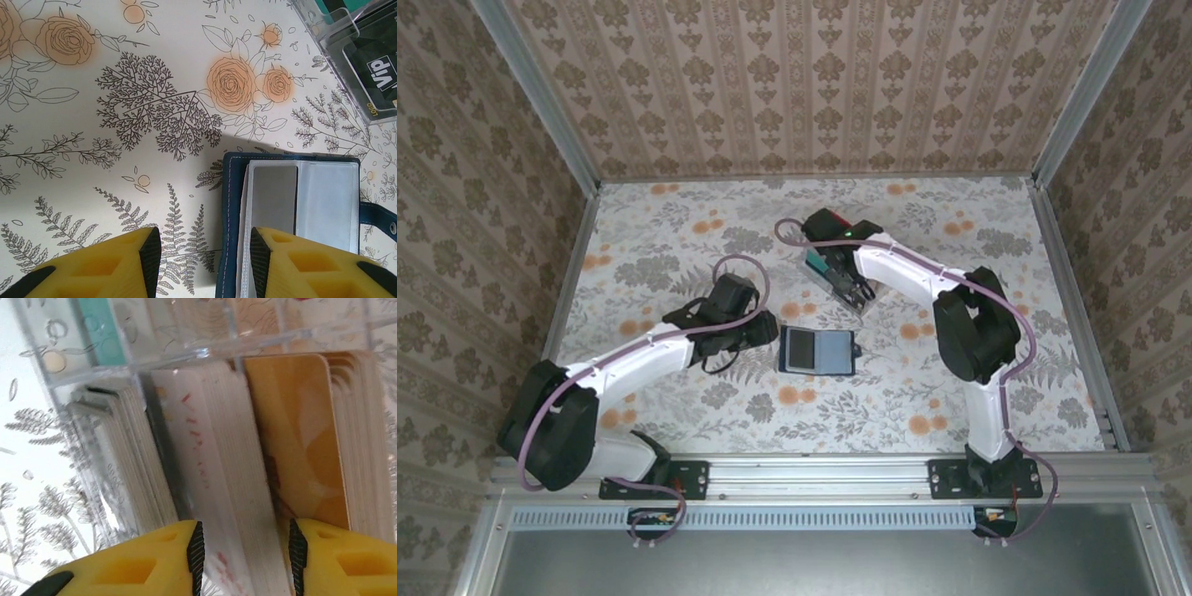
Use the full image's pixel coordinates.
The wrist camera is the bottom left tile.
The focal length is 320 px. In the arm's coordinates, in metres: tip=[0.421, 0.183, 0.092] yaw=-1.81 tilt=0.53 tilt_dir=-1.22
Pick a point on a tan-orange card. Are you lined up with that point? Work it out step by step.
Tan-orange card: pixel (303, 437)
Where the gripper would land: (244, 531)
Error right in the picture ≈ 0.011 m
Error up in the picture ≈ 0.030 m
Picture right, in the arm's axes = (cos(yaw), sin(yaw)) = (cos(-1.81), sin(-1.81)) = (-0.237, -0.972)
Picture up, in the arm's axes = (-sin(yaw), cos(yaw)) = (0.972, -0.237)
Move = error right × picture right + error up × picture up = 0.011 × (-0.237, -0.972) + 0.030 × (0.972, -0.237) = (0.027, -0.018) m
Target = tip + move = (0.421, 0.183) + (0.027, -0.018) = (0.448, 0.165) m
Distance to move = √(0.027² + (-0.018)²) = 0.032 m
Lined up (within 0.02 m)? 0.032 ≥ 0.02, so no
